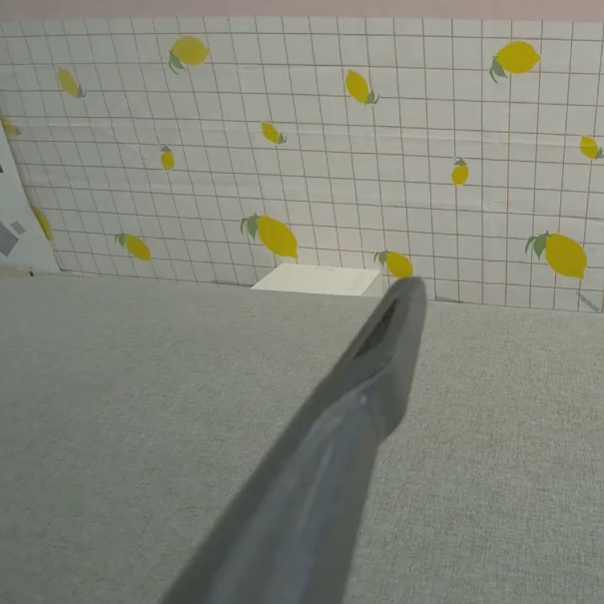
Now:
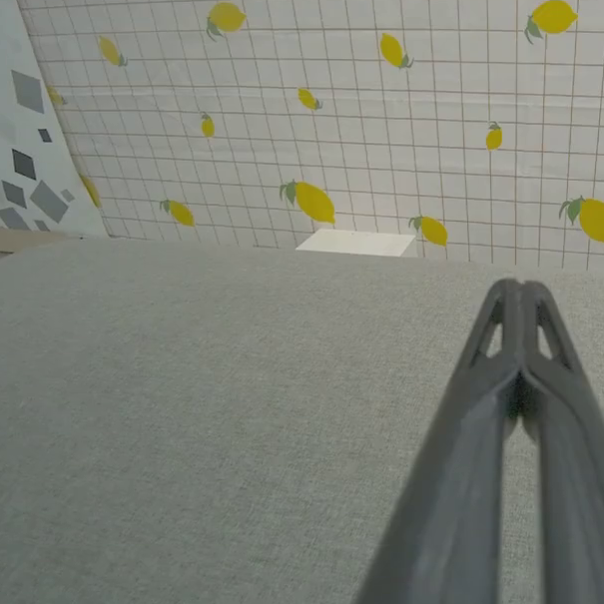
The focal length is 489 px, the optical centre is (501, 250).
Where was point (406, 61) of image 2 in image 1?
[372, 97]
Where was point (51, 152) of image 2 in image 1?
[2, 183]
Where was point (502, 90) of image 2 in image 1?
[468, 127]
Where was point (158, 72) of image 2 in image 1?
[117, 103]
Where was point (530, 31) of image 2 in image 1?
[495, 70]
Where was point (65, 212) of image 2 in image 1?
[14, 244]
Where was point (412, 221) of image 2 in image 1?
[378, 255]
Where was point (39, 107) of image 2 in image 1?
out of view
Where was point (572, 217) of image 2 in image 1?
[538, 251]
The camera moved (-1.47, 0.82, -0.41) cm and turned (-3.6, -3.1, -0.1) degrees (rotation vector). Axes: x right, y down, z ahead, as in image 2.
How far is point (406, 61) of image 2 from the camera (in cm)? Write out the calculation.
In image 1: (372, 97)
Lens distortion: small
Without the rotation = (372, 97) rotated by (3.6, 3.1, 0.1) degrees = (398, 65)
Shift in x = 398 - 406 = -8 px, too small to triangulate
Estimated depth: about 85.3 cm
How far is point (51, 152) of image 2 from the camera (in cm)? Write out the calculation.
In image 1: (2, 183)
Lens distortion: too large to triangulate
Estimated depth: about 107.1 cm
